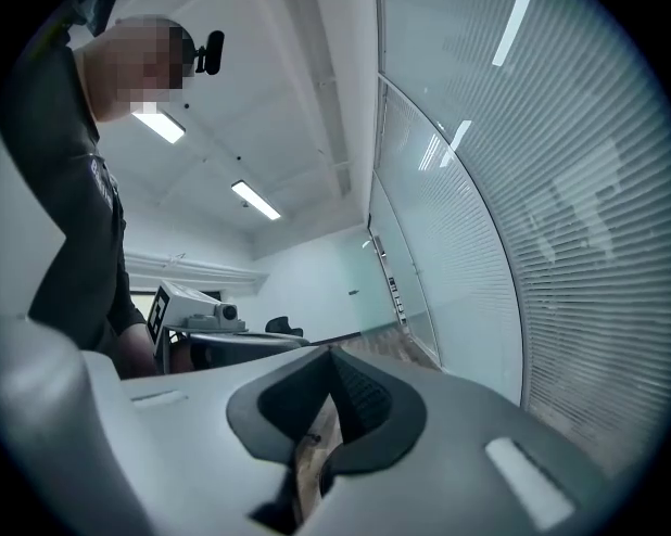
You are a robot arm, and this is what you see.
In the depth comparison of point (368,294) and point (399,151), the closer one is point (399,151).
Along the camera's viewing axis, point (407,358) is 197cm out.
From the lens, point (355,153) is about 221cm away.
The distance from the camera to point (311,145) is 237cm.
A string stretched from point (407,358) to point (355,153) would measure 309cm.
